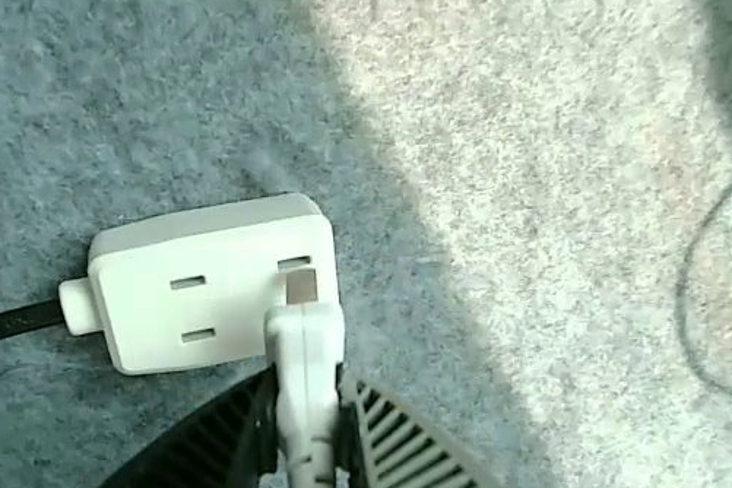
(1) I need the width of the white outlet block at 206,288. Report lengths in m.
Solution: Approx. 0.034 m
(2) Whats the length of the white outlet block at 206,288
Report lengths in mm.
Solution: Approx. 58 mm
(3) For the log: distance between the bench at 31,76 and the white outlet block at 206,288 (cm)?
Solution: Approx. 5.3 cm
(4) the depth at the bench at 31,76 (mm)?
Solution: Approx. 129 mm
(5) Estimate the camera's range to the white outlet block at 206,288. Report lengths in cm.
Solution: Approx. 13.5 cm
